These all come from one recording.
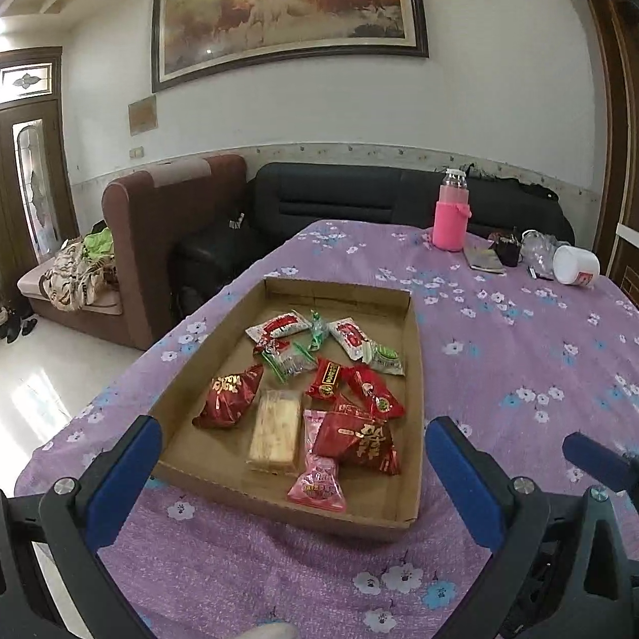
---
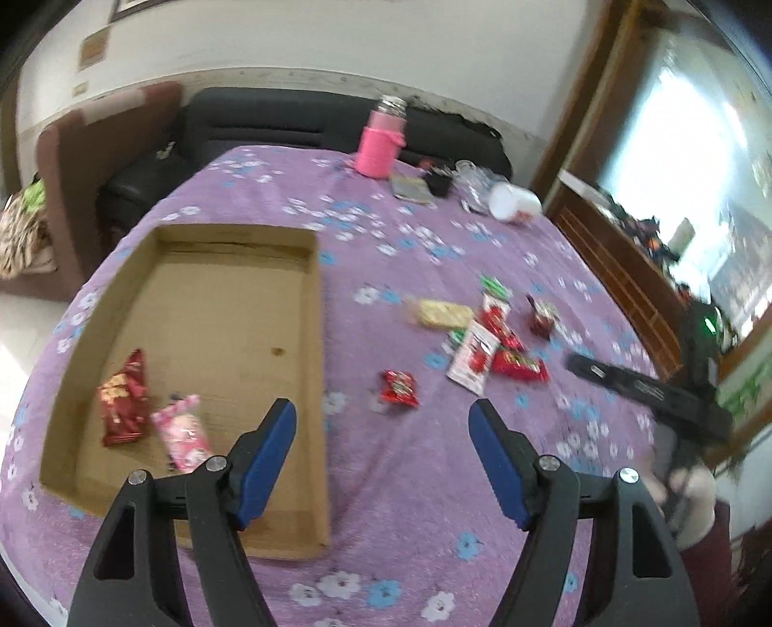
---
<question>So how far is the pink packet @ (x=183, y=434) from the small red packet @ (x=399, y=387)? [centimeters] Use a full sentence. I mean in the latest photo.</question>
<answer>The pink packet @ (x=183, y=434) and the small red packet @ (x=399, y=387) sit about 16.9 centimetres from each other.</answer>
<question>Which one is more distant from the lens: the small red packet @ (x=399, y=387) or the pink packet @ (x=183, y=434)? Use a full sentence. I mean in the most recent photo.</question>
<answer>Of the small red packet @ (x=399, y=387) and the pink packet @ (x=183, y=434), the one farther from the camera is the small red packet.</answer>
